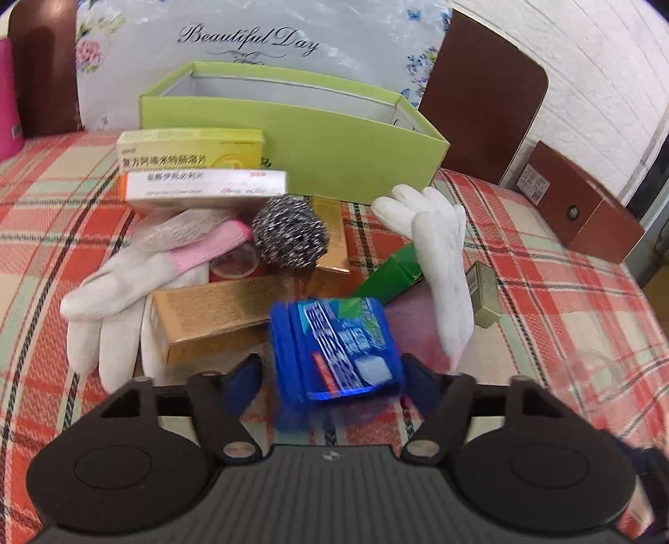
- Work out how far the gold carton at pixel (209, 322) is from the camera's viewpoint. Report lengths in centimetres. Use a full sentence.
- Seen from the camera, the gold carton at pixel (209, 322) lies at a depth of 14.4 cm.
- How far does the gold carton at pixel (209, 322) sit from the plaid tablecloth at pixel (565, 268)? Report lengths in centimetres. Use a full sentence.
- The segment joining the plaid tablecloth at pixel (565, 268) and the gold carton at pixel (209, 322) has a length of 46.5 cm.
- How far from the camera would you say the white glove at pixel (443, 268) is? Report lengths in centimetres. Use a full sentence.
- The distance from the camera to the white glove at pixel (443, 268) is 15.4 cm.
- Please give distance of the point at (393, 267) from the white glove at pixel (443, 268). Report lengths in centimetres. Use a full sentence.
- The actual distance between the point at (393, 267) and the white glove at pixel (443, 268) is close to 3.2 cm.
